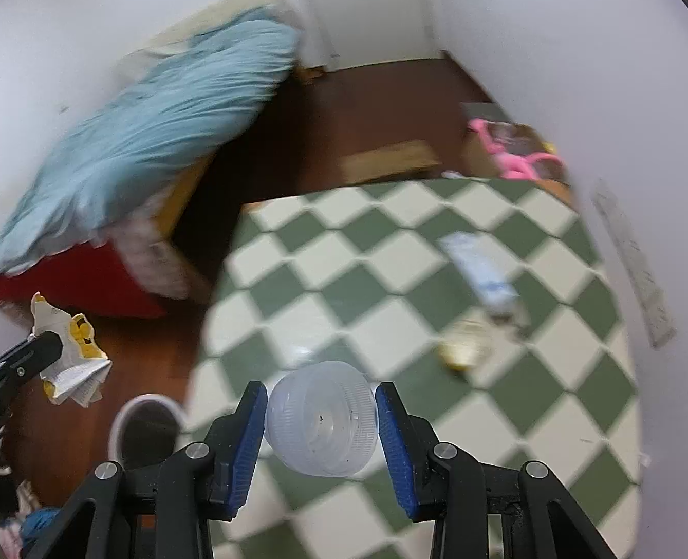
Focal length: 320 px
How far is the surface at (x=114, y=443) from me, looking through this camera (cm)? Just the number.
50.4
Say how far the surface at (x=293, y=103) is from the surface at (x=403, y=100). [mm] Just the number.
754
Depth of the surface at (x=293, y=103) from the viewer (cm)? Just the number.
192.1
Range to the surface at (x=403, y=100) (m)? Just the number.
1.641
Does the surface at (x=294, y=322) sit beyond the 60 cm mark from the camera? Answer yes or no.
No.
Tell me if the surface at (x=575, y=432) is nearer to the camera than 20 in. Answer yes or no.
Yes.
